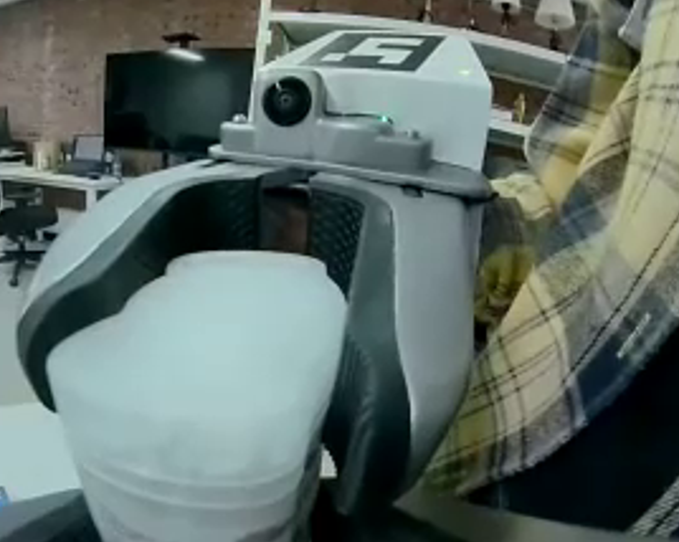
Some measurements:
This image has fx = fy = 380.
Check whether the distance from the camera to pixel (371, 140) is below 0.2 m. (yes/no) yes
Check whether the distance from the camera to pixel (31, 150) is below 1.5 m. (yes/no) no
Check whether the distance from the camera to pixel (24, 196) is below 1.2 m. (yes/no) no
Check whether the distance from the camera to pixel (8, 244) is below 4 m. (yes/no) yes
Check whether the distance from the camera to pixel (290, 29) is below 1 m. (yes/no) no
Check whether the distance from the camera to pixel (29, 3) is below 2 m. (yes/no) no
